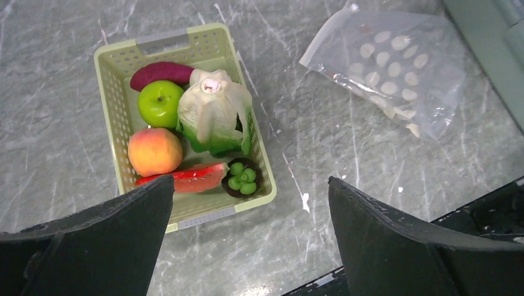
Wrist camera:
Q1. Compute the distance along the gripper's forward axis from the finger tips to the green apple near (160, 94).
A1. Around 24.0 cm to go.

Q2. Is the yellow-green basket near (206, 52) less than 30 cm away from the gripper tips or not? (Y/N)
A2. N

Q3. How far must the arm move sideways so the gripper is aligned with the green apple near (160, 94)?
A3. 14.9 cm left, roughly.

